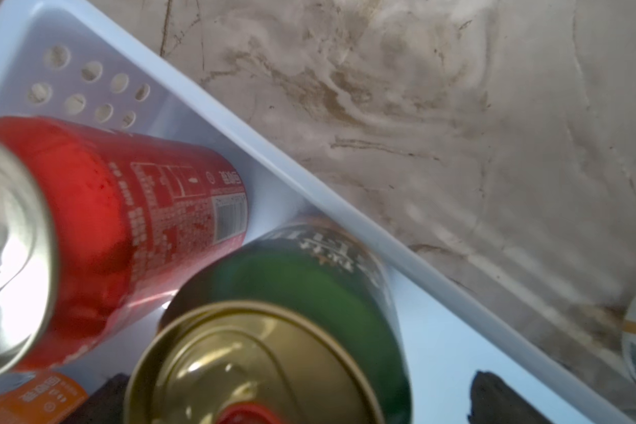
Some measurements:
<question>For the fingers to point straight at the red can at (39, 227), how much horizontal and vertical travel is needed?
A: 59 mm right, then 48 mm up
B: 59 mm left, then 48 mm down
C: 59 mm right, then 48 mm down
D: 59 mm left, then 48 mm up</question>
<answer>D</answer>
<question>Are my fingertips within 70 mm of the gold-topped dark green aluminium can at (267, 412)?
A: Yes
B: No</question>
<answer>A</answer>
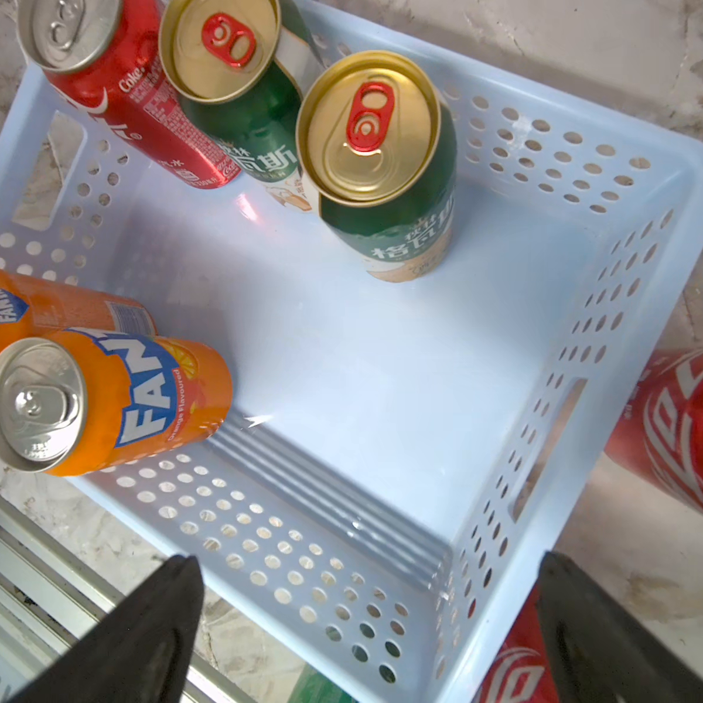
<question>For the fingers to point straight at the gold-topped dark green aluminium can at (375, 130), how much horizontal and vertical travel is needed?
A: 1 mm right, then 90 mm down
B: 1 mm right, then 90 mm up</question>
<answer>B</answer>
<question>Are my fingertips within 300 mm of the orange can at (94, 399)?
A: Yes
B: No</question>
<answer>A</answer>
